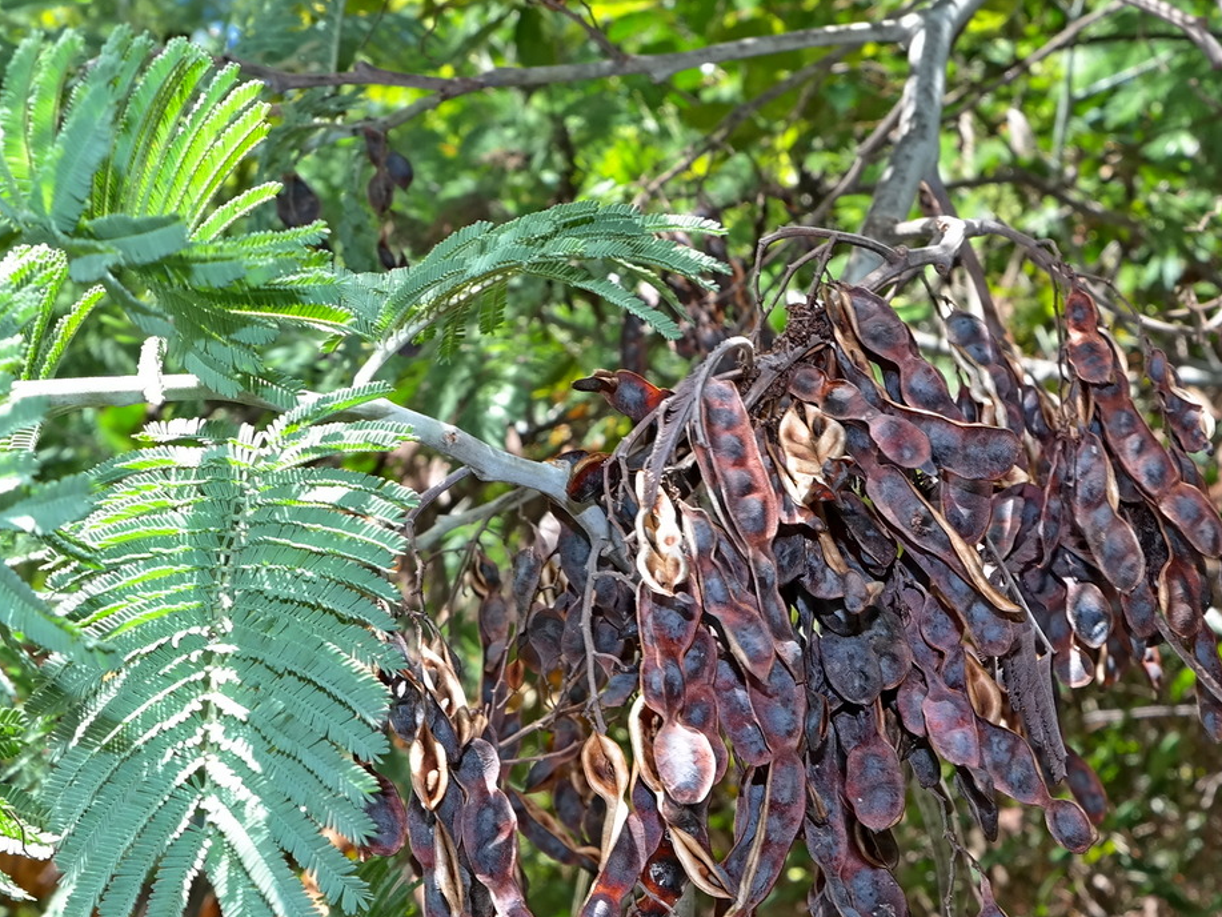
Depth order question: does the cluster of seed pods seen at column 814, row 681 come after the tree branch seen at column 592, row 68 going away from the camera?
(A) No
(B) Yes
A
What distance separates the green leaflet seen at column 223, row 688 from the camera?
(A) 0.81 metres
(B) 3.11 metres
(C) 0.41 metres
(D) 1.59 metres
C
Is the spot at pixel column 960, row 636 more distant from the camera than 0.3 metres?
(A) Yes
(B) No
A
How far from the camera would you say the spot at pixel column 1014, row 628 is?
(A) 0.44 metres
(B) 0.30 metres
A
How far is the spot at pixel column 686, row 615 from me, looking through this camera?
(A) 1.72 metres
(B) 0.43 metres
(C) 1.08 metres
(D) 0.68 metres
B
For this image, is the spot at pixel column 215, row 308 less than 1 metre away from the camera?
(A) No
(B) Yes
B
